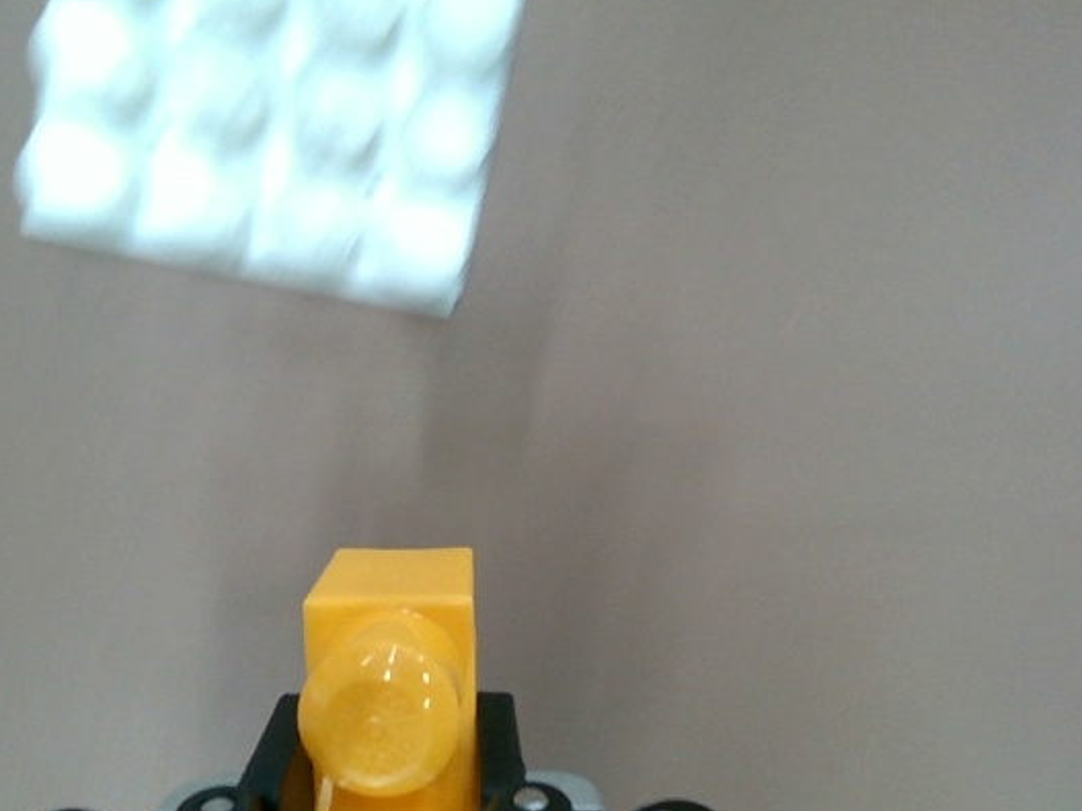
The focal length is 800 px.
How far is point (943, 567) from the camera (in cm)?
29.6
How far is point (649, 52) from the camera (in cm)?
24.7
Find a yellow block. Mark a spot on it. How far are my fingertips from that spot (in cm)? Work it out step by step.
Where the fingertips would meet: at (395, 738), depth ≈ 16.4 cm
Yellow block: at (387, 707), depth ≈ 12.5 cm
Forward = object depth - fingertip depth = 12.5 - 16.4 = -3.9 cm
Right of the fingertips ≈ 0.1 cm
Down from the fingertips ≈ -2.0 cm
Distance = sqrt(forward^2 + right^2 + down^2) = sqrt((-3.9)^2 + 0.1^2 + (-2.0)^2) = 4.4 cm
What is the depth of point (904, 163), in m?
0.265
